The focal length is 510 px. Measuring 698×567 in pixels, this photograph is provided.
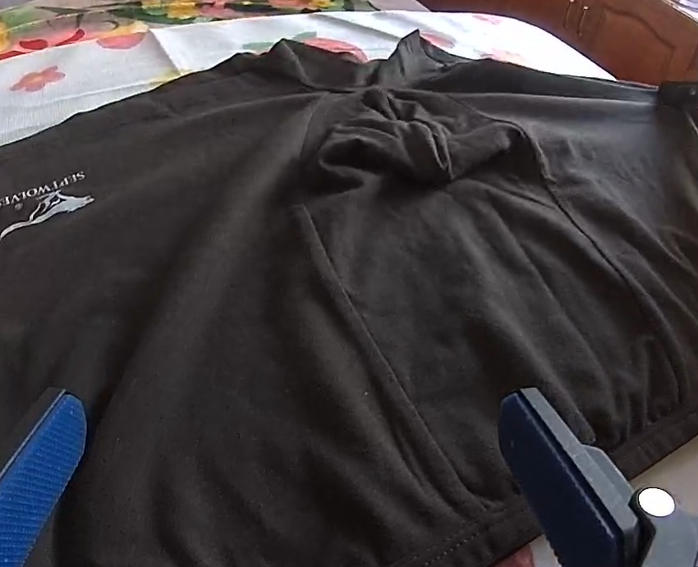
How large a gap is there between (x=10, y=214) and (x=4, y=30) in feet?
3.554

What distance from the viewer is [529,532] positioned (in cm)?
12.5

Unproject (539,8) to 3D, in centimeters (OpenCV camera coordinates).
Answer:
(66.2, -89.7, 144.5)

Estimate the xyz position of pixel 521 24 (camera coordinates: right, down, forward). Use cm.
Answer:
(17.7, -24.9, 43.5)

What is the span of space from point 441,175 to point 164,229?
0.397 feet

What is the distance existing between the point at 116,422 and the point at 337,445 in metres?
0.062

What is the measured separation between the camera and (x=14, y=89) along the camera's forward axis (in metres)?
0.250

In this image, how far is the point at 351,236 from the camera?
0.631ft

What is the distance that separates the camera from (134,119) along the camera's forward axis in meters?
0.233

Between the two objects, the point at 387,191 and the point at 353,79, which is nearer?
the point at 387,191

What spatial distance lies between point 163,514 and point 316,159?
151 millimetres

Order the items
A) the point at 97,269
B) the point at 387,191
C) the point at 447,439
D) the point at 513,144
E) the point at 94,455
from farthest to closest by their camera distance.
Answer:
the point at 513,144
the point at 387,191
the point at 97,269
the point at 447,439
the point at 94,455

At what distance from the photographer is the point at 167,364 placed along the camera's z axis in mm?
145

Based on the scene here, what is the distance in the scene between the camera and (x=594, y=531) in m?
0.072

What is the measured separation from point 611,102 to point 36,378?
390mm

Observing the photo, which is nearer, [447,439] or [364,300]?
[447,439]

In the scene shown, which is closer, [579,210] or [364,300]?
[364,300]

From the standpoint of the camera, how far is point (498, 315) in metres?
0.175

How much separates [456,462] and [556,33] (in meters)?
1.681

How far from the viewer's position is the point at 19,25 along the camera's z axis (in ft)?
2.930

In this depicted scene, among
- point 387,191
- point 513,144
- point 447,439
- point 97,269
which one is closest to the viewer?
point 447,439

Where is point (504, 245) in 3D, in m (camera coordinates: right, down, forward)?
(0.064, -0.015, 0.204)

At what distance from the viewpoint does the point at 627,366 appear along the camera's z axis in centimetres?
17.2
